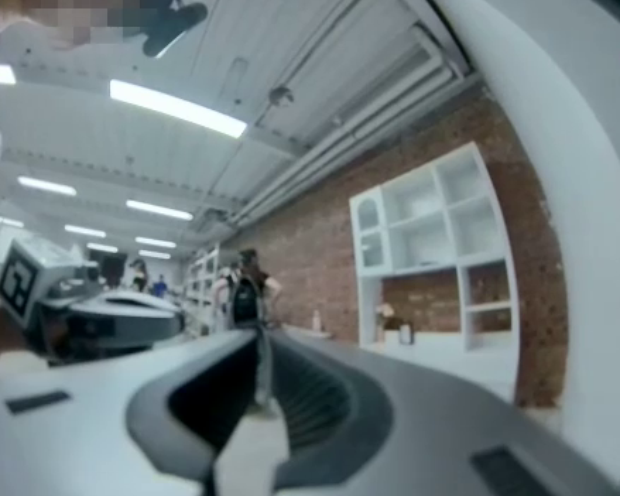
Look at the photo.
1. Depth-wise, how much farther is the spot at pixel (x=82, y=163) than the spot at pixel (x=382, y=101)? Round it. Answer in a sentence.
Behind the spot at pixel (x=382, y=101), at a greater camera distance, sits the spot at pixel (x=82, y=163), by 0.5 m.
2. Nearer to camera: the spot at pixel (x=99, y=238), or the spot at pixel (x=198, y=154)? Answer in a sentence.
Comparing the spot at pixel (x=99, y=238) and the spot at pixel (x=198, y=154), the smaller distance from the camera belongs to the spot at pixel (x=198, y=154).
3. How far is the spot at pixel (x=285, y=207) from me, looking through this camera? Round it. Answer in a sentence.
The distance from the camera to the spot at pixel (x=285, y=207) comes out to 3.1 m.
